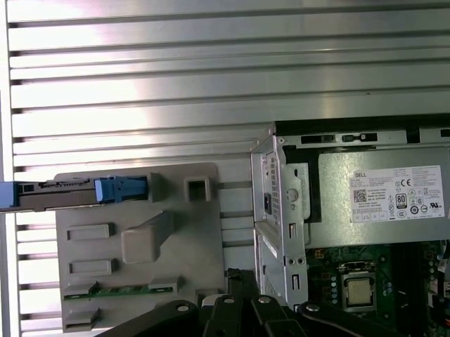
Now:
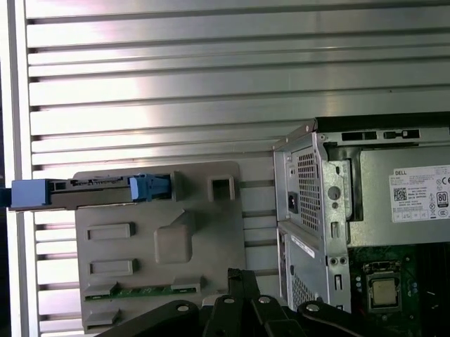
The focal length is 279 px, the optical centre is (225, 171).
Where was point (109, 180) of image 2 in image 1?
[76, 183]
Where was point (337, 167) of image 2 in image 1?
[296, 170]
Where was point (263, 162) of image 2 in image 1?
[242, 163]
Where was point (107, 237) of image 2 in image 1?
[86, 237]
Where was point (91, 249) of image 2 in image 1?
[71, 249]
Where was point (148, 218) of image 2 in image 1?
[127, 219]
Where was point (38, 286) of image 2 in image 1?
[19, 285]
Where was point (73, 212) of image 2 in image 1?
[54, 213]
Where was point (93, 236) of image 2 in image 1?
[73, 236]
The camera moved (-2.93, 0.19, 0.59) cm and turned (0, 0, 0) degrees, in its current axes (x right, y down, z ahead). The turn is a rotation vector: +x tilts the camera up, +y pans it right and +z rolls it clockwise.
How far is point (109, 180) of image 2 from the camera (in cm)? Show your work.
Match in image 1: (76, 183)
Lens distortion: small
Without the rotation = (76, 183) rotated by (0, 0, 0) degrees = (76, 183)
Shift in x = 76 - 109 = -33 px
Pixels from centre = 76 - 225 = -149 px
Depth = (focal length × move right - pixels from centre × move ahead) / shift = (279 × (-2.93) - (-149) × 0.59) / (-33) = (-817.47 - (-87.91)) / (-33) = -729.56 / (-33) = 22.1 cm
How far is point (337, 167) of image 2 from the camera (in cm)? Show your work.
Match in image 1: (296, 170)
Lens distortion: small
Without the rotation = (296, 170) rotated by (0, 0, 0) degrees = (296, 170)
Shift in x = 296 - 337 = -41 px
Pixels from centre = 296 - 225 = 71 px
Depth = (focal length × move right - pixels from centre × move ahead) / shift = (279 × (-2.93) - 71 × 0.59) / (-41) = (-817.47 - 41.89) / (-41) = -859.36 / (-41) = 21.0 cm
